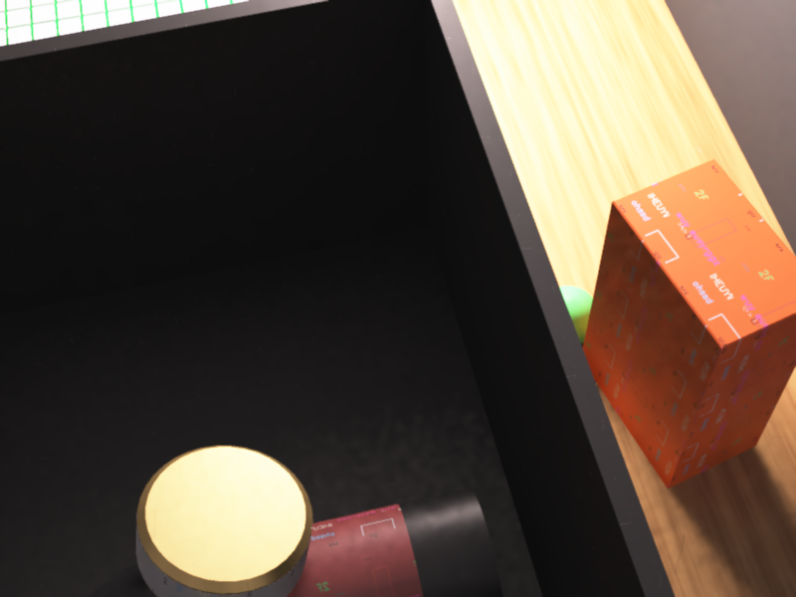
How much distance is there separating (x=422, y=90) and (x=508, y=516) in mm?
254

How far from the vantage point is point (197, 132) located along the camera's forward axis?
686 mm

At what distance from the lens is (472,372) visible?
2.464ft

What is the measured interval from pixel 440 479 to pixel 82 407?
0.228 metres

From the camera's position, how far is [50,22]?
35.91 inches

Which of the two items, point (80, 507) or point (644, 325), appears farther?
point (80, 507)

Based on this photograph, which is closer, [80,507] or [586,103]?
[80,507]

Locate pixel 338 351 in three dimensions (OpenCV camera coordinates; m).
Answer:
(-0.038, 0.034, 0.762)

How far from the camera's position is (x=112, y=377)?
757mm

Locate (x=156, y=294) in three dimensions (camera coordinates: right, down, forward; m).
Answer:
(-0.159, -0.003, 0.790)

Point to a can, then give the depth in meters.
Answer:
[223,525], 0.575 meters

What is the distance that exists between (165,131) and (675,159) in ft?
1.200

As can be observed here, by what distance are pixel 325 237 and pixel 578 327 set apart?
0.592ft

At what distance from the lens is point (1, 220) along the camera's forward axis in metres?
0.709

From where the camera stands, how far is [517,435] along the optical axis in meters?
0.642

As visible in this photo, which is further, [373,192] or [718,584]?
[373,192]

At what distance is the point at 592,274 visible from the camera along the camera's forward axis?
2.601 ft

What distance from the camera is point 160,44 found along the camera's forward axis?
0.625 meters
